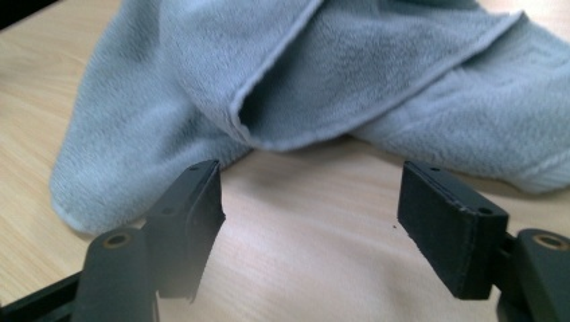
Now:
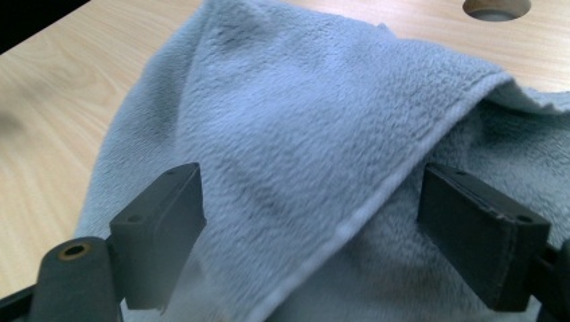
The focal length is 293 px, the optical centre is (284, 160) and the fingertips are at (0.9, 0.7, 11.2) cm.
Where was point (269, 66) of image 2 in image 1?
out of view
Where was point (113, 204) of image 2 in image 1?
[101, 113]
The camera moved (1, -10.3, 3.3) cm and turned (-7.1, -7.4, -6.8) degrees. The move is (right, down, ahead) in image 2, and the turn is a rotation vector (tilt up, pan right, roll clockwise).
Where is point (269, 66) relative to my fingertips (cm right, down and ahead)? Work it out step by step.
In image 1: out of view, so can't triangulate
Depth ~ 16.8 cm
Right of the camera = (x - centre x) * depth / focal length = (269 - 284) * 16.8 / 293 = -0.9 cm
Down from the camera = (y - centre y) * depth / focal length = (66 - 160) * 16.8 / 293 = -5.4 cm
From the fingertips = (right, down, depth) - fingertips = (-0.9, -5.4, 16.8) - (0.9, 0.7, 11.2) = (-1.8, -6.1, 5.6) cm
Would closing now pinch that exact spot? no
